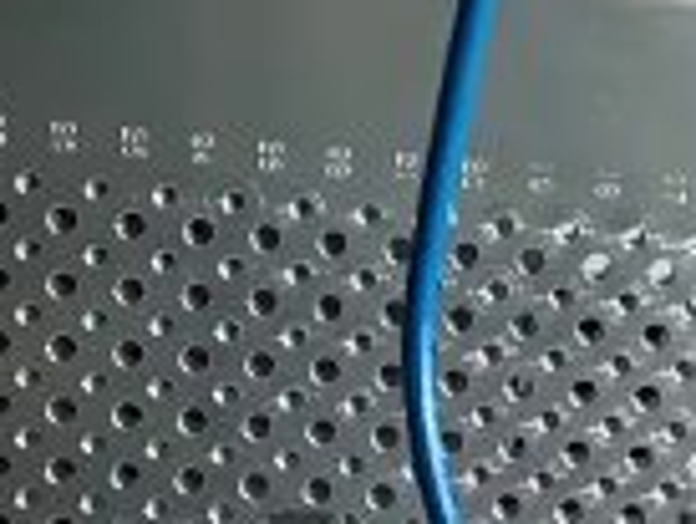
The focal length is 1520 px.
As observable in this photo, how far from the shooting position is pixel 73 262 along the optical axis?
18.36 inches

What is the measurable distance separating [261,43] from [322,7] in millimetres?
20

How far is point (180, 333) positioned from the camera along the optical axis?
469 millimetres

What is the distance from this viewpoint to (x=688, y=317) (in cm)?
45.5

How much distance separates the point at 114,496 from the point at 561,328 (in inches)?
5.88

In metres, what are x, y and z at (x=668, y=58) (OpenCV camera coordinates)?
(0.092, -0.058, 0.438)

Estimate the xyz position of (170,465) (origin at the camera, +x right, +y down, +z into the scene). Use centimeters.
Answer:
(-5.5, 6.3, 48.0)

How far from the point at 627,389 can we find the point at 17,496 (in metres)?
0.193

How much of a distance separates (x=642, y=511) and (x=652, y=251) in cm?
8.4

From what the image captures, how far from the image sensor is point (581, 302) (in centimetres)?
45.7

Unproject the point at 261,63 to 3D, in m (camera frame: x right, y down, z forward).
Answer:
(-0.024, -0.056, 0.448)

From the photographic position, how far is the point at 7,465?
48.8 centimetres

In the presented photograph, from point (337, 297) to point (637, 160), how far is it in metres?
0.098

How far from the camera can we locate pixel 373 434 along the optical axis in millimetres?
473

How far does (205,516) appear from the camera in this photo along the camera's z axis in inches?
19.05

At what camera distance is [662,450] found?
46.6 centimetres

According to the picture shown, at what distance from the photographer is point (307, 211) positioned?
459 mm

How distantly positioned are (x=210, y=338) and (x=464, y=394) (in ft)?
0.259
